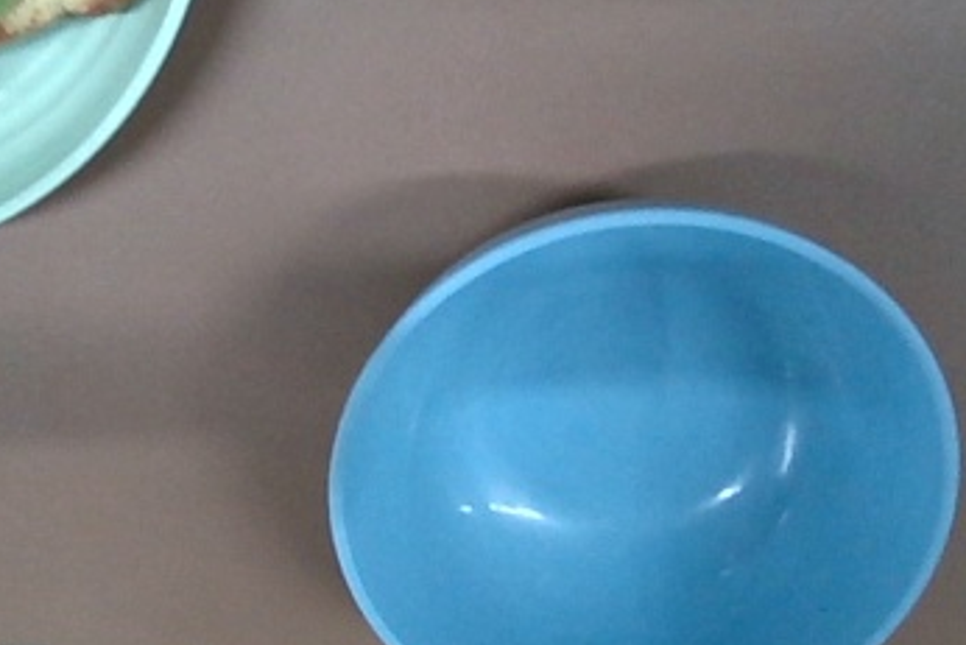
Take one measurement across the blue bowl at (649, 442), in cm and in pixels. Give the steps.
Physical size ~ 13.4 cm
Edges: (330, 477), (956, 477)
Size in the image = 956 - 330 = 626 px
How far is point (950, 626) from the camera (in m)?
0.316
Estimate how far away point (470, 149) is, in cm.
26.3
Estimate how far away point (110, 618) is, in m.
0.316
